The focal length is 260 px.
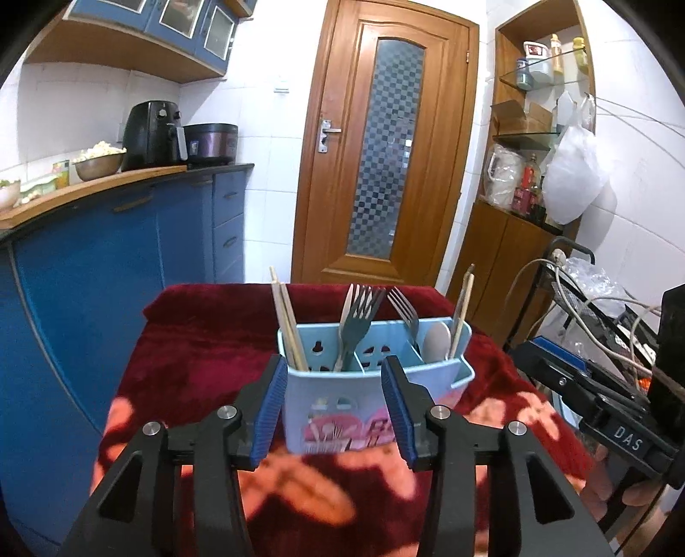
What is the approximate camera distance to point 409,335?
0.249 metres

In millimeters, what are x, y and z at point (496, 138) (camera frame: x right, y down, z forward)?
(784, -761, 959)

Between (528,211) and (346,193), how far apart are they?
2.966 ft

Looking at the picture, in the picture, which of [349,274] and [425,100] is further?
[349,274]

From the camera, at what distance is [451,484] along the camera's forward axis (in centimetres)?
4.8

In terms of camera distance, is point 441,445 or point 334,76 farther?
point 334,76

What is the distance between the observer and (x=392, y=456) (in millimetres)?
222

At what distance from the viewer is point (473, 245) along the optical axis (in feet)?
3.794

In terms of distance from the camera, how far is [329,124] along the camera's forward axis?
1146 millimetres

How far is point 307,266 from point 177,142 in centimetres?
98.1

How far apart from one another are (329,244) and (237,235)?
51.0cm

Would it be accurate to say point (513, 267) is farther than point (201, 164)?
No

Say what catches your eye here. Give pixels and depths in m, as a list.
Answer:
- red blanket (206, 356): 0.305 m

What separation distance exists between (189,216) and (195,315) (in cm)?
60.4

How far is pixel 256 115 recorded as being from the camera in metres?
1.118

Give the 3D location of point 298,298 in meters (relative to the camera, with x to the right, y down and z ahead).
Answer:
(-0.069, 0.009, 0.467)

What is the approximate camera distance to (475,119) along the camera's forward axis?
1065 millimetres

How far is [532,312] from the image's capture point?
67.3 cm
